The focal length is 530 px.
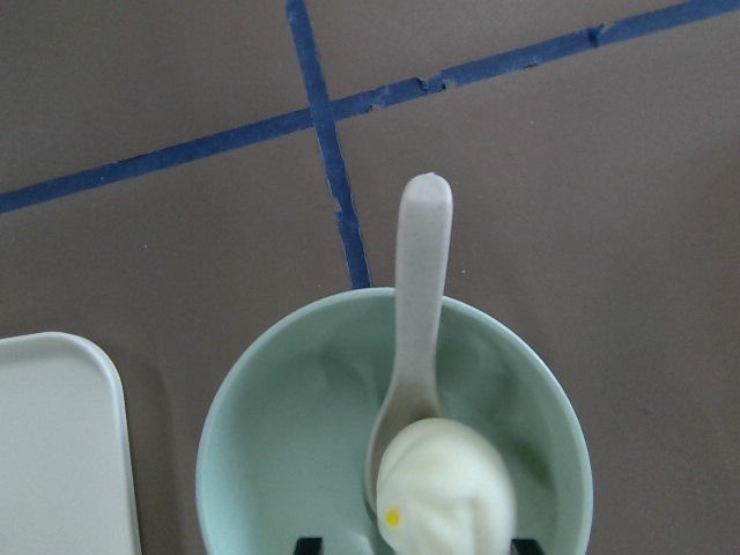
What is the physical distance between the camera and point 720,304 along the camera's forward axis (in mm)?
229

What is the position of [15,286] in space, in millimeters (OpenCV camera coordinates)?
(-179, 5, 268)

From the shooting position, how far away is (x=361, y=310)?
19.9 cm

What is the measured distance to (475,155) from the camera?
244mm

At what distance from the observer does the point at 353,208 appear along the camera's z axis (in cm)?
24.9

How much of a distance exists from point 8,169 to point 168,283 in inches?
4.18

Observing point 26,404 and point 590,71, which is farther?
point 26,404

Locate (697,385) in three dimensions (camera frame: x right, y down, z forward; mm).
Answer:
(139, 47, 228)

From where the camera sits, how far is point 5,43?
0.909 feet

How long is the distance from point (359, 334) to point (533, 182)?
0.105 m

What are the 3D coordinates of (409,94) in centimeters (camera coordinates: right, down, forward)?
(1.8, -8.5, 24.9)

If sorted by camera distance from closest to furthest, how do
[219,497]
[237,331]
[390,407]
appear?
[219,497] < [390,407] < [237,331]

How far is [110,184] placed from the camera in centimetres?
26.5

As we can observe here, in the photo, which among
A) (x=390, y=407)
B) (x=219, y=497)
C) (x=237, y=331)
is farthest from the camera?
(x=237, y=331)

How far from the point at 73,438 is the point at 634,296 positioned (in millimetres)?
268

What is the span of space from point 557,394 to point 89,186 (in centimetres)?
23.7

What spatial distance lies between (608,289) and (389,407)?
109 mm

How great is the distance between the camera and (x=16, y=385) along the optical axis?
0.262 m

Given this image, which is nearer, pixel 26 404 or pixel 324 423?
pixel 324 423

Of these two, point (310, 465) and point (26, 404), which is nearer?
point (310, 465)

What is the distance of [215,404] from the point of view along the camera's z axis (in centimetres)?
19.2

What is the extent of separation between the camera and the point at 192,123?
0.261 metres

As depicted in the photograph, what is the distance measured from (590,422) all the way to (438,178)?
12.6cm
